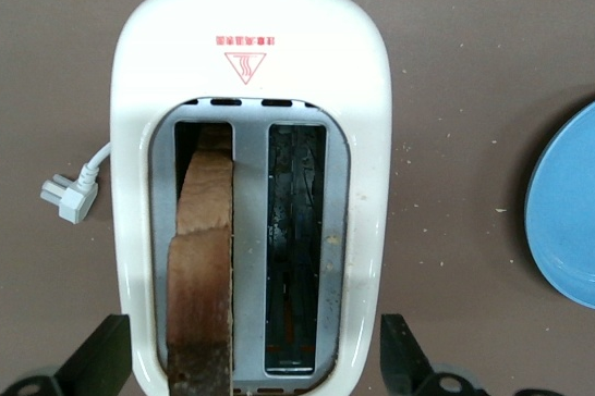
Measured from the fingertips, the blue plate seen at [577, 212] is 32.4 centimetres away.
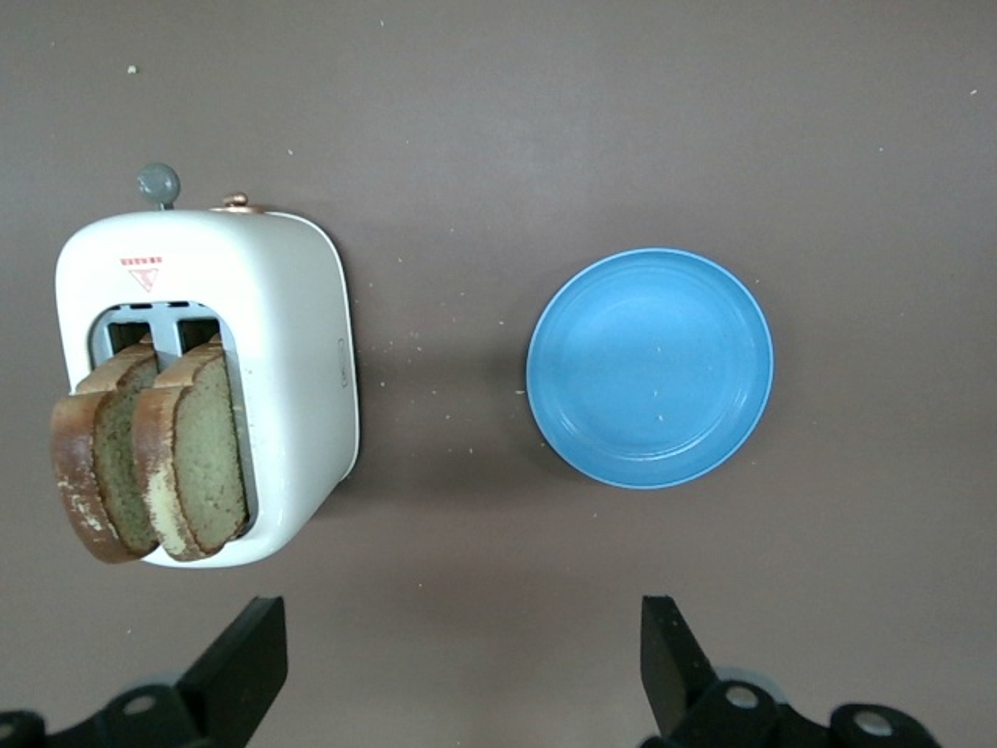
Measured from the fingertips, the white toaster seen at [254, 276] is 25.1 centimetres away.
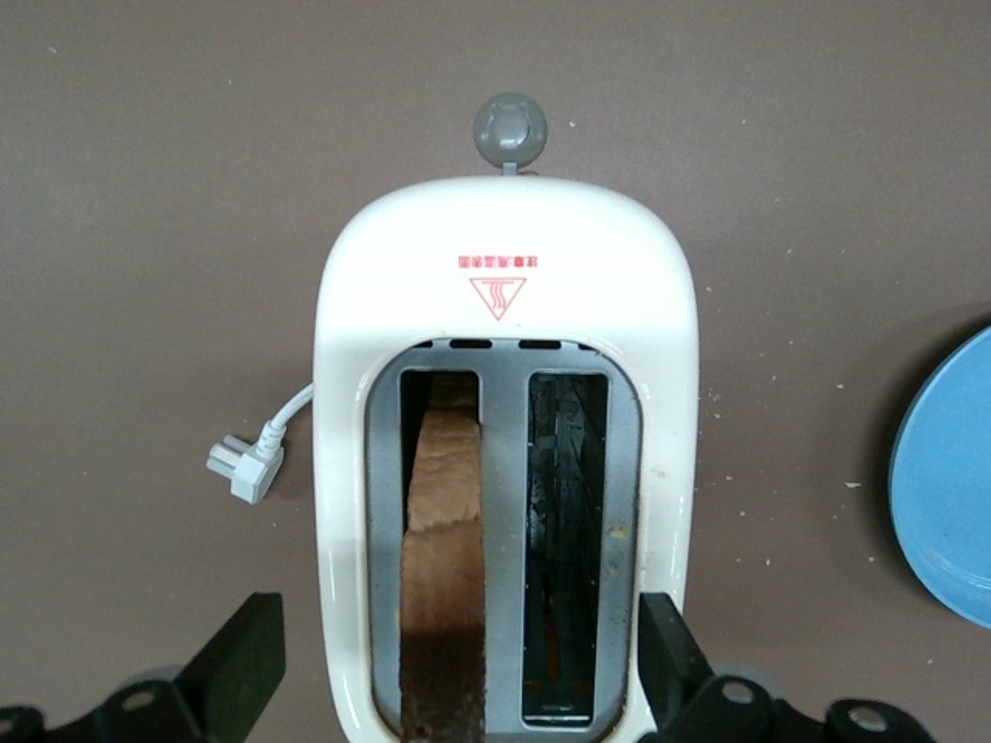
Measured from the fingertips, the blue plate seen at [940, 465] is 32.1 centimetres away.
